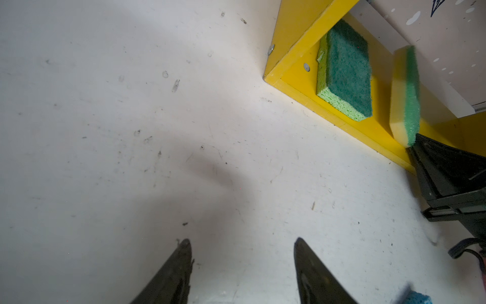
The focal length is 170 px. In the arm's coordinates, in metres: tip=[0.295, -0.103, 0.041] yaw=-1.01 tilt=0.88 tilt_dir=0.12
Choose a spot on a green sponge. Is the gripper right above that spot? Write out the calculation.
Green sponge: at (345, 69)
Where the gripper would land: (222, 236)
Error right in the picture ≈ 0.126 m
Error up in the picture ≈ 0.155 m
Picture right, in the arm's axes = (cos(yaw), sin(yaw)) = (cos(-1.01), sin(-1.01)) = (0.532, -0.847)
Picture up, in the arm's axes = (-sin(yaw), cos(yaw)) = (0.847, 0.532)
Move = error right × picture right + error up × picture up = 0.126 × (0.532, -0.847) + 0.155 × (0.847, 0.532) = (0.198, -0.024) m
Goal = tip + move = (0.295, -0.103) + (0.198, -0.024) = (0.493, -0.127) m
Length of the move = √(0.198² + (-0.024)²) = 0.199 m
Lined up (within 0.02 m)? 0.199 ≥ 0.02, so no
